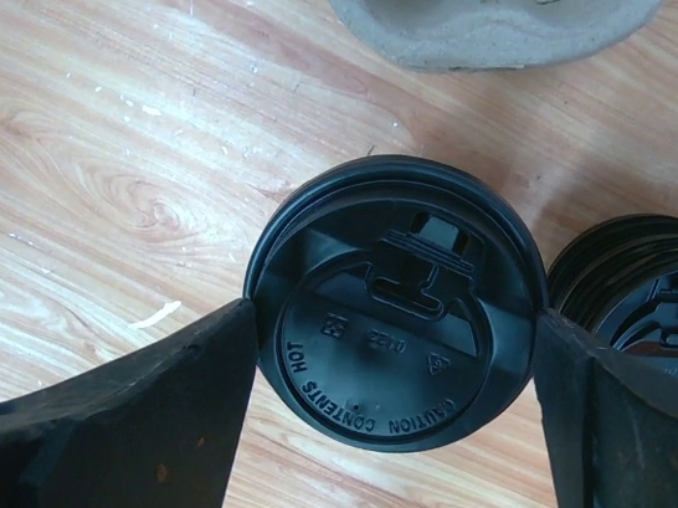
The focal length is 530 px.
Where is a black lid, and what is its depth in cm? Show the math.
Position in the image: (395, 283)
Endpoints: (359, 447), (426, 160)
Apparent size = √((426 - 359)² + (447 - 160)²) = 295 px
Actual size ≈ 8.5 cm
Depth = focal length × actual size / apparent size = 530 × 8.5 / 295 = 15.3 cm
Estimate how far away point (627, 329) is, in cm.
19.6
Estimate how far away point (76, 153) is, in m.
0.26
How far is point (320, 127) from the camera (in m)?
0.25
